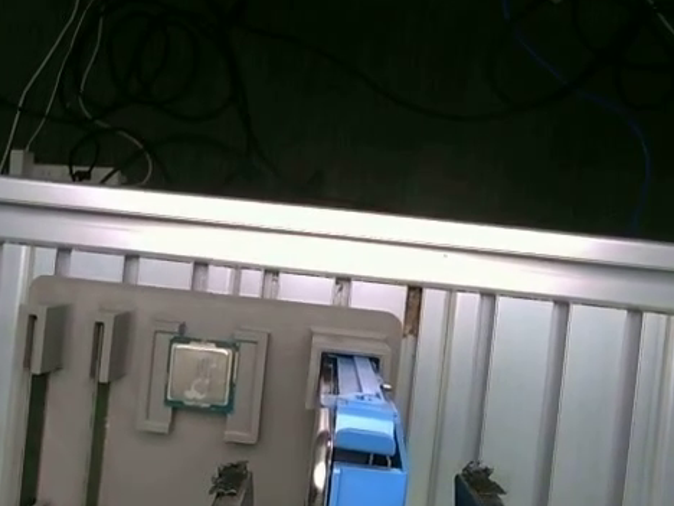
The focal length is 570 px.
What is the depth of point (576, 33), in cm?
111.2
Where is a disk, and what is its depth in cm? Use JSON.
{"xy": [362, 495], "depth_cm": 15.7}
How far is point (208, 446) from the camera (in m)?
0.309
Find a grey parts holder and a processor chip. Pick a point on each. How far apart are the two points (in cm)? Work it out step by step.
Grey parts holder: pixel (126, 462), depth: about 31.3 cm
Processor chip: pixel (199, 375), depth: about 29.9 cm
Offset in the image plane: about 6.7 cm
Depth offset = 31.3 - 29.9 = 1.4 cm
Distance = sqrt(offset in the image plane^2 + depth offset^2) = sqrt(6.7^2 + 1.4^2) = 6.8 cm
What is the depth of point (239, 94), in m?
1.152
